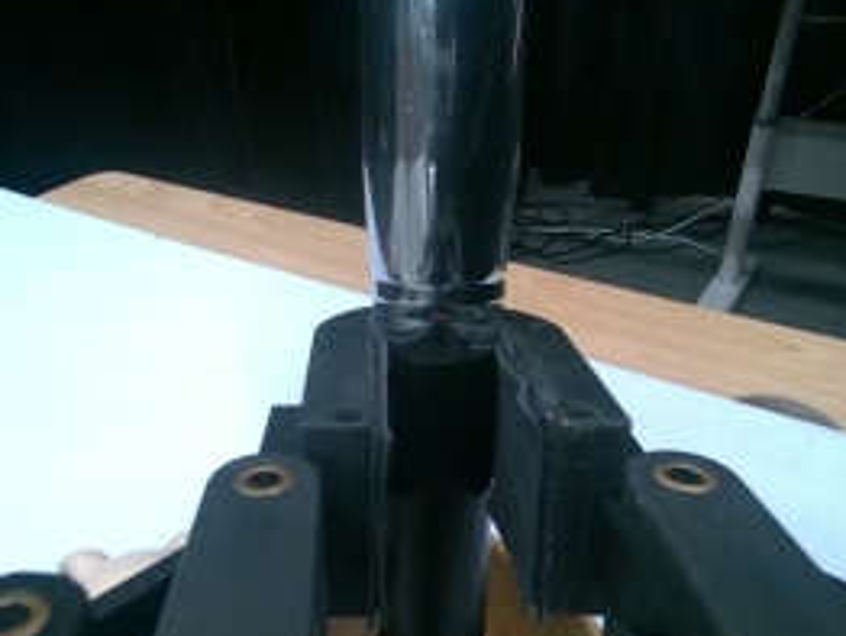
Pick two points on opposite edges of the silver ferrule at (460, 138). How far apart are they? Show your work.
Real span ≈ 1.8 cm
Endpoints: (363, 138), (518, 138)
Apparent span = 518 − 363 = 155 px
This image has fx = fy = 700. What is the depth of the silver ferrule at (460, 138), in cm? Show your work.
Depth = focal length × real span / apparent span = 700 × 1.8 / 155 = 8.1 cm
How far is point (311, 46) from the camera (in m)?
1.46
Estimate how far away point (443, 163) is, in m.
0.07
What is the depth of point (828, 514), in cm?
23.0
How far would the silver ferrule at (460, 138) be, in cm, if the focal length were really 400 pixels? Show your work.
Depth = focal length × real span / apparent span = 400 × 1.8 / 155 = 4.6 cm
